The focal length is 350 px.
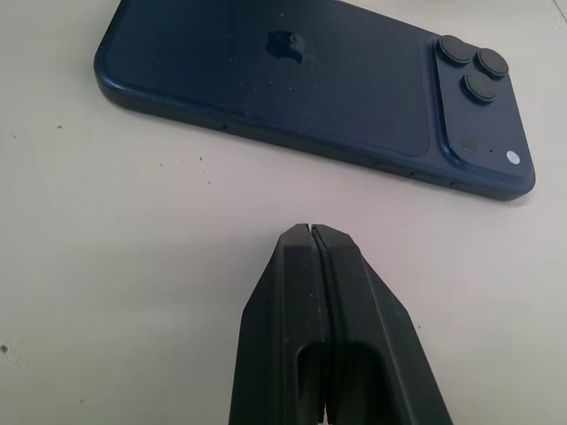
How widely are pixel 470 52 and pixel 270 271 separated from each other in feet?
0.496

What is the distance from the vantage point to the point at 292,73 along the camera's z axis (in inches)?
4.93

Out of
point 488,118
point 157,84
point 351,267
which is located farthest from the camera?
point 488,118

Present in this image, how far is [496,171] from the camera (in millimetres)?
133

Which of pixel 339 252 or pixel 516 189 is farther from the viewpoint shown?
pixel 516 189

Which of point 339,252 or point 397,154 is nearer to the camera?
point 339,252

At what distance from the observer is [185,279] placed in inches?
3.66

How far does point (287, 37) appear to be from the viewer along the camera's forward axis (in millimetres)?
132

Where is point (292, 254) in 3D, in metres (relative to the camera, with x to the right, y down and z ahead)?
(0.003, 0.009, 0.073)

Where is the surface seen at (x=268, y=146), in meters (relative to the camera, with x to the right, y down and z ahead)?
(-0.004, -0.023, 0.120)

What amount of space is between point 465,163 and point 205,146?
96 mm

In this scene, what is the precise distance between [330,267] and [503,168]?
105 mm

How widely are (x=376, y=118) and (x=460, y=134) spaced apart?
36 millimetres

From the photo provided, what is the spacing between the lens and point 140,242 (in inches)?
3.78

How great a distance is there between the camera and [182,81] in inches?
4.40

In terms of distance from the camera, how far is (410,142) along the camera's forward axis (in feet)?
0.421

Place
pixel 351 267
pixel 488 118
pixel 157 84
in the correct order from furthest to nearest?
1. pixel 488 118
2. pixel 157 84
3. pixel 351 267

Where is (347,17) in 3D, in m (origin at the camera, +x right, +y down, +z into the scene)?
(0.029, -0.084, 0.149)

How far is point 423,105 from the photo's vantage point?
13.9 centimetres

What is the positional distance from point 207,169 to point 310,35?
0.232 feet

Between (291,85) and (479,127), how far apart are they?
0.263 ft

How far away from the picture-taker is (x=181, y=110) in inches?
4.34

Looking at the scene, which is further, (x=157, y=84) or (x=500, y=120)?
(x=500, y=120)
